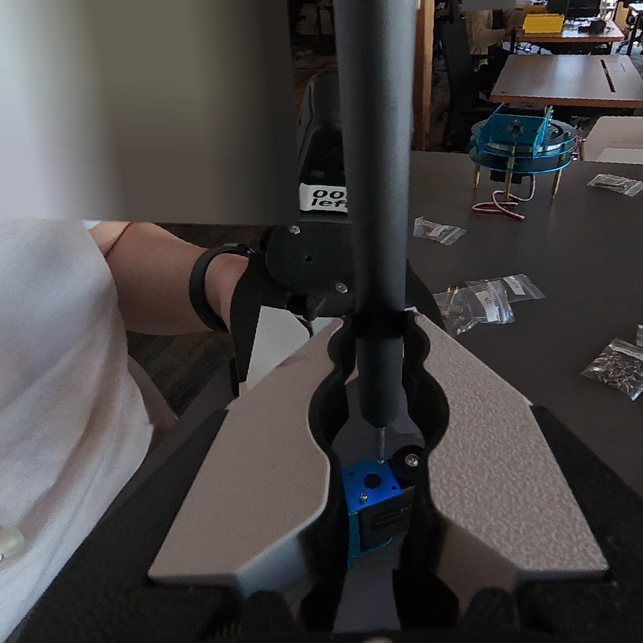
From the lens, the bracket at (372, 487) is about 0.20 m away.
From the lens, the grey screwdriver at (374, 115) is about 0.10 m away.
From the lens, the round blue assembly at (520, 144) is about 0.47 m away.
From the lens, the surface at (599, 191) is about 0.53 m away.
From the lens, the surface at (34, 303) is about 0.25 m away.
